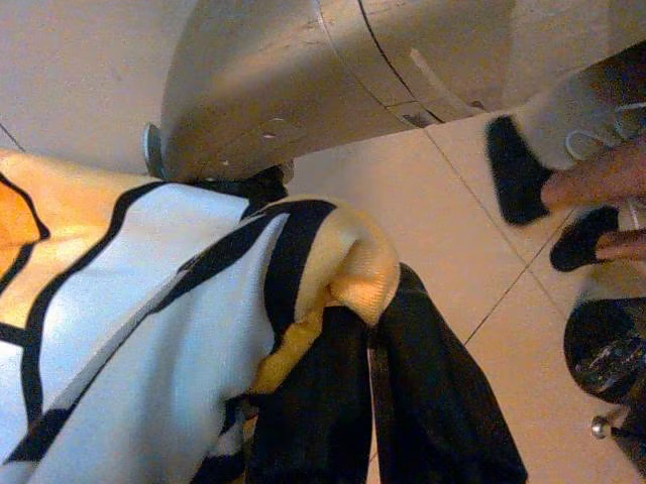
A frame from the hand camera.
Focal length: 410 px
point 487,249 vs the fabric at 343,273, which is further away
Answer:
Point 487,249, I'd say.
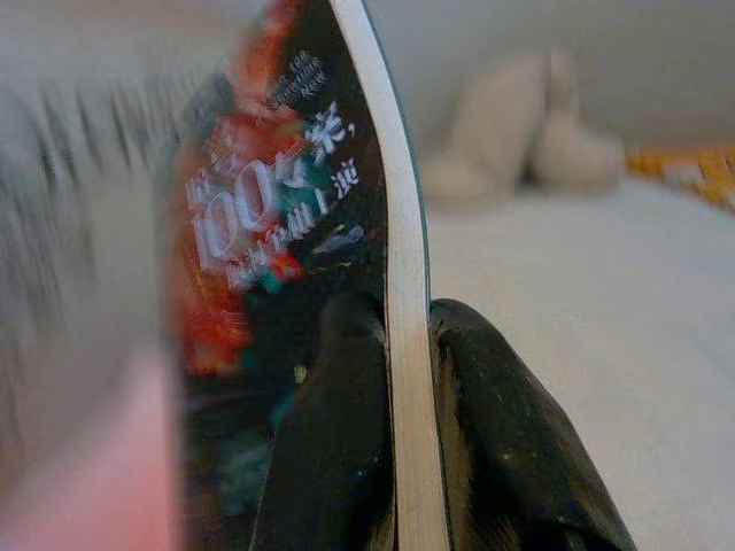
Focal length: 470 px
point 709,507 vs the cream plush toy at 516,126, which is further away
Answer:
The cream plush toy at 516,126, I'd say.
